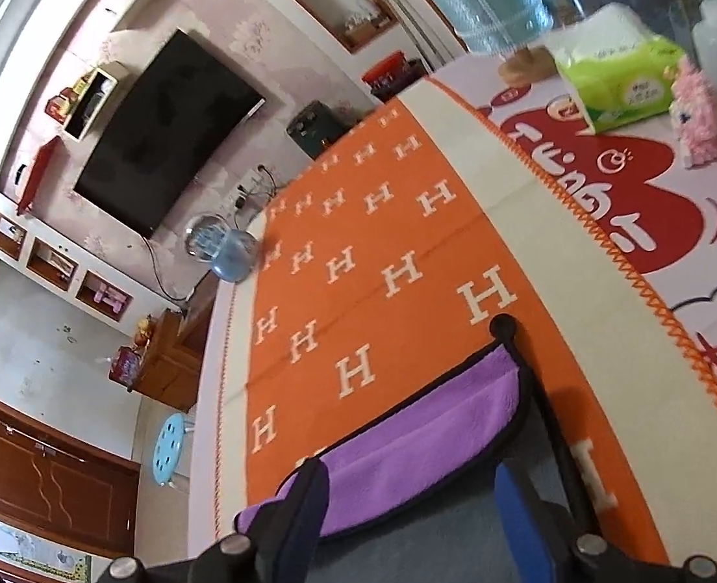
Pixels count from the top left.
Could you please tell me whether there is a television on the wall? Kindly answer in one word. Yes
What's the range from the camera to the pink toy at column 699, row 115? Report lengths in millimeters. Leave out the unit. 198
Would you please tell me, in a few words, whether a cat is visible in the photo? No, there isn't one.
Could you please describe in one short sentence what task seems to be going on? The gripper seems to be folding or handling a purple and grey cloth on a table.
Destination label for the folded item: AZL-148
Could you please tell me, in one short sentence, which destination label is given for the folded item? The destination label is AZL-148.
